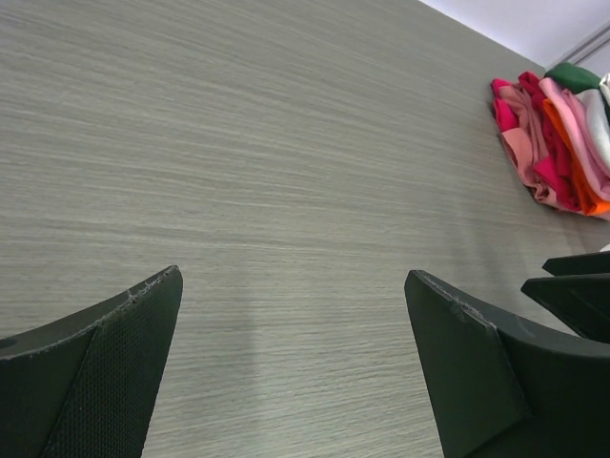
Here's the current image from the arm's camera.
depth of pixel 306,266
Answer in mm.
304 millimeters from the camera.

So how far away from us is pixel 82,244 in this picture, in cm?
Depth: 23.1 centimeters.

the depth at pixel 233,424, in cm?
It's about 23.1 centimeters away.

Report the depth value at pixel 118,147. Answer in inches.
Estimated at 10.6 inches.

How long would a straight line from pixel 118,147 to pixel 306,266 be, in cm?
Roughly 16.6 centimeters in a straight line.

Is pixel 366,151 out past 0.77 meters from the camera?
No

